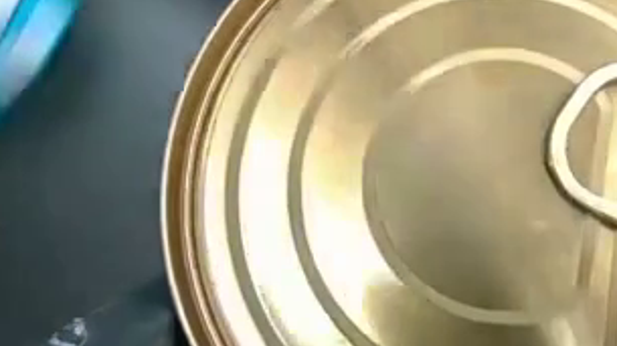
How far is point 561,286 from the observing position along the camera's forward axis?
0.07 metres

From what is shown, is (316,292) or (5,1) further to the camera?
(5,1)

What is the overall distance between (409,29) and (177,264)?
4.0 centimetres

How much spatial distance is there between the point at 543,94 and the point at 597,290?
2.4 cm

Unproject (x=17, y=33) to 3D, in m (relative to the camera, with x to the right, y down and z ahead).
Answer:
(-0.127, -0.063, 0.324)

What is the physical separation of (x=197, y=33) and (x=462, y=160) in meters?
0.26

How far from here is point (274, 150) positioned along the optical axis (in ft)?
0.27

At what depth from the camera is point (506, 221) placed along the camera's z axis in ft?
0.25

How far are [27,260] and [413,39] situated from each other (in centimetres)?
24.9

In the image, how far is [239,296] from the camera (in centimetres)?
7.9

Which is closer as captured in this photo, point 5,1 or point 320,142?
point 320,142

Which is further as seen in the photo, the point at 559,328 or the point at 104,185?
the point at 104,185

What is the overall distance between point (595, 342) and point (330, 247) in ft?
0.11

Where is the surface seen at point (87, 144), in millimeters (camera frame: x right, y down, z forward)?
(-93, -13, 311)

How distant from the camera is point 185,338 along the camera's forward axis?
0.08m

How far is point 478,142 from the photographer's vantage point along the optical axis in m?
0.08

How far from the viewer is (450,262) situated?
0.08m

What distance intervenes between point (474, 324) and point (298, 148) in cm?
3.0

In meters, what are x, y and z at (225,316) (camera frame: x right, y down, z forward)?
(-0.009, 0.016, 0.079)

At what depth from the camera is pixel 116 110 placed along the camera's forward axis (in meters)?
0.32

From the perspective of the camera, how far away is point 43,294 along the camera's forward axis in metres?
0.28
